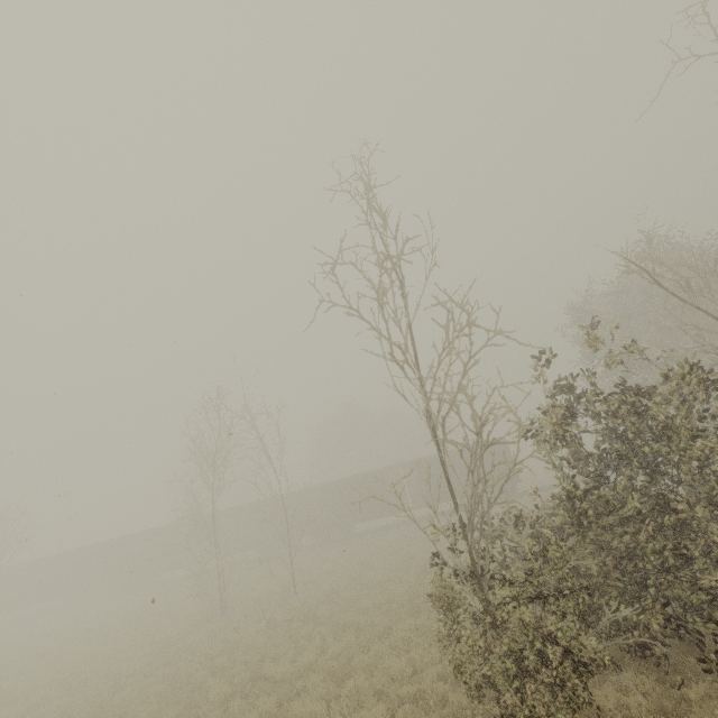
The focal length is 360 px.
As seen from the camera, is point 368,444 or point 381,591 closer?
point 381,591

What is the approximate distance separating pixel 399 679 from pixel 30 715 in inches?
540

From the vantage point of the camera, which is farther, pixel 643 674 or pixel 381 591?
pixel 381 591

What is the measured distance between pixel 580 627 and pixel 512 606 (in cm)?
108

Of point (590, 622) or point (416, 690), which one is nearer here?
point (590, 622)

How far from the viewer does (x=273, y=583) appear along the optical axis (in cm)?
2409

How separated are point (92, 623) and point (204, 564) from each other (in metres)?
14.8

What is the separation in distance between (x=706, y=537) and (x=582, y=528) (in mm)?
1970

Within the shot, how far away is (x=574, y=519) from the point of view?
7695 mm

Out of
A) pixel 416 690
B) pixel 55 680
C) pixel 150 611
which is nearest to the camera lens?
pixel 416 690

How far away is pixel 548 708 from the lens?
582 centimetres

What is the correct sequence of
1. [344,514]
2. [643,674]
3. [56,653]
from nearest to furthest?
[643,674], [56,653], [344,514]

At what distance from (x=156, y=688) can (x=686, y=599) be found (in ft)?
50.6

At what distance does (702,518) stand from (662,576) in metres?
1.28

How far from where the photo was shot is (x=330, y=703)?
30.1 feet

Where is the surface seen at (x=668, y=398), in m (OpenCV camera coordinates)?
(6.09, 0.78, 7.07)

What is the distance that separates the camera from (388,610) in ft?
45.5

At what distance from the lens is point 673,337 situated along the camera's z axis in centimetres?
2120

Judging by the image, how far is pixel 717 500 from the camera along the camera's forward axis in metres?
6.59

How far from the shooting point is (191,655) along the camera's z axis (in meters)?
14.0
